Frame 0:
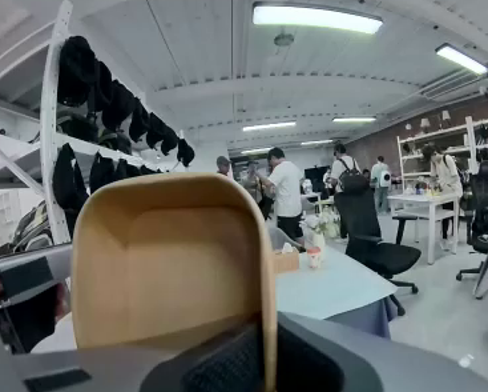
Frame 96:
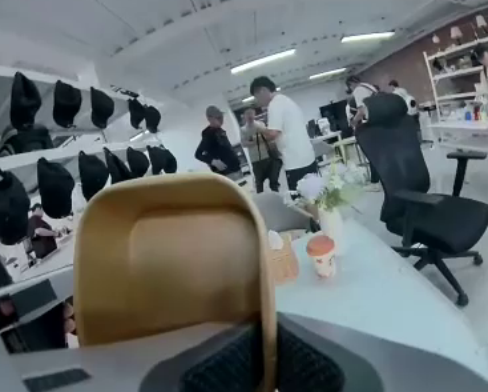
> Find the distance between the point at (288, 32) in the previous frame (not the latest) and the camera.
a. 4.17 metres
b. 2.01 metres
b
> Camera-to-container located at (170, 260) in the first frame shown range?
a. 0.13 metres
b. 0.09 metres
a
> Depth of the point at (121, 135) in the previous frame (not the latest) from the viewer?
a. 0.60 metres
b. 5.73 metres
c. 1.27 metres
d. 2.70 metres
c
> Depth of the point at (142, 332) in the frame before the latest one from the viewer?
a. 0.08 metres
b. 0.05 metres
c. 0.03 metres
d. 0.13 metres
d
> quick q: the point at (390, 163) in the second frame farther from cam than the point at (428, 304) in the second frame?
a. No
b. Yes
b
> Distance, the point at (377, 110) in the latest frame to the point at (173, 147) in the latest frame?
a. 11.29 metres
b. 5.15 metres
b
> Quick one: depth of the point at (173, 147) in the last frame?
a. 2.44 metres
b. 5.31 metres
b
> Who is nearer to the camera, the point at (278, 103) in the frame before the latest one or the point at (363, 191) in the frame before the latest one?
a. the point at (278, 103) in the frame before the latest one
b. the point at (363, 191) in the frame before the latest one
b
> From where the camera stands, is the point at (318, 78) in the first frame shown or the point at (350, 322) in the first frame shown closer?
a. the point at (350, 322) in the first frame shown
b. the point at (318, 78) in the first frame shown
a
